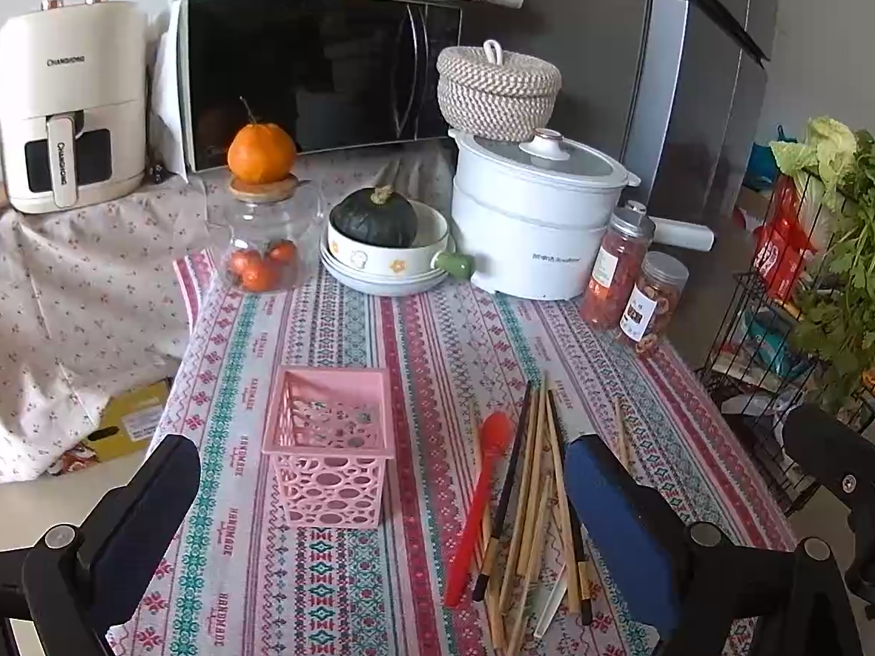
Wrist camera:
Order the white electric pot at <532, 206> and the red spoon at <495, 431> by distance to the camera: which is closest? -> The red spoon.
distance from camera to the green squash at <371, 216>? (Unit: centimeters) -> 53.2 centimeters.
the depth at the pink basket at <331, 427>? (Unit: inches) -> 13.4 inches.
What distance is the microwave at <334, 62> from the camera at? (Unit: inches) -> 23.5 inches.
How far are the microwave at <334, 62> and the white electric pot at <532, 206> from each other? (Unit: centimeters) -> 36.0 centimeters.
